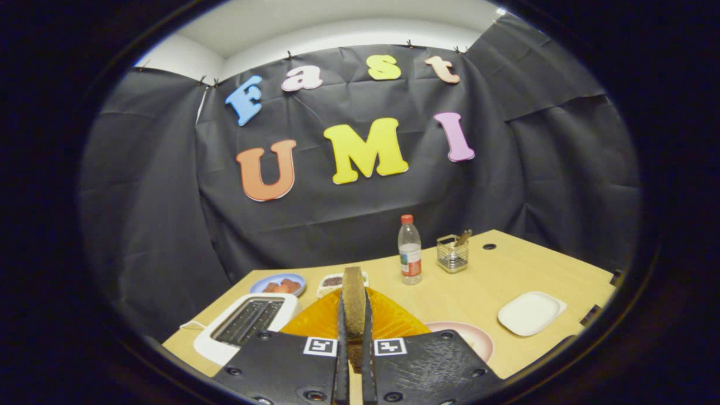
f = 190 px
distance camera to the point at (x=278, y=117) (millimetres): 824
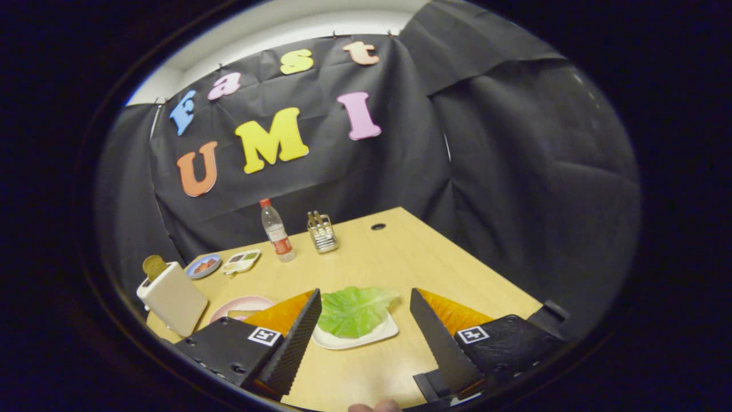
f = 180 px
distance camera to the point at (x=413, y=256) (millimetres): 436
